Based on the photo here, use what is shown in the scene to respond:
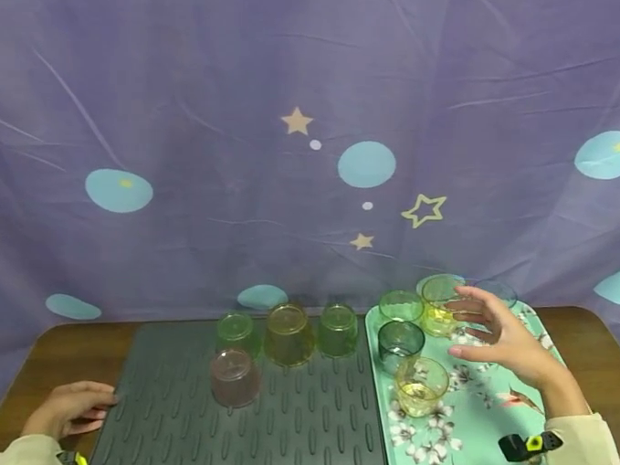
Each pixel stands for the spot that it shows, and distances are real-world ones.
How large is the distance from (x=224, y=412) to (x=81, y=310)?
318 mm

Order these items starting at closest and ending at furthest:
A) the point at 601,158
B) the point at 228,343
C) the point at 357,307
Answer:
the point at 601,158 → the point at 228,343 → the point at 357,307

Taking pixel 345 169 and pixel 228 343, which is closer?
pixel 345 169

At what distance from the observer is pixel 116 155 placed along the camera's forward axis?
499mm

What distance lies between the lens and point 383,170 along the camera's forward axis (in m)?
0.549

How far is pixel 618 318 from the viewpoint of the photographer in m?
0.722

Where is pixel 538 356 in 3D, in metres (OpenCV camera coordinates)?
(0.257, 0.155, 0.469)

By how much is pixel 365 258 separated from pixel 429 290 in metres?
0.173

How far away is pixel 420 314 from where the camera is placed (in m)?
0.714

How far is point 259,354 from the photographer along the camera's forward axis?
0.703 m

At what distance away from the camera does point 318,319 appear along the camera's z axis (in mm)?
702

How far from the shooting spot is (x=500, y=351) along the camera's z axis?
489mm

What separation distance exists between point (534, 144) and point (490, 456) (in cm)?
46.6

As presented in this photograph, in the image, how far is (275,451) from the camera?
585 millimetres

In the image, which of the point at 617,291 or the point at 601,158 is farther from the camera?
the point at 617,291

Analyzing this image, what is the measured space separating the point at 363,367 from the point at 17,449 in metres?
0.453

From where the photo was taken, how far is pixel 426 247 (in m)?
0.666

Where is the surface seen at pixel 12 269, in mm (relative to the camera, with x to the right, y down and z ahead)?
(-430, 61, 653)

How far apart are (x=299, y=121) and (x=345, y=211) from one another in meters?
0.153

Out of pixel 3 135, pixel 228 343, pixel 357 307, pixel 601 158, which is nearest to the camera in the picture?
pixel 3 135

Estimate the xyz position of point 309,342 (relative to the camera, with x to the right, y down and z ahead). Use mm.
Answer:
(-1, 201, 708)

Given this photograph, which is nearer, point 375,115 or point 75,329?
point 375,115

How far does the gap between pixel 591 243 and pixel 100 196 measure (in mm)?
701
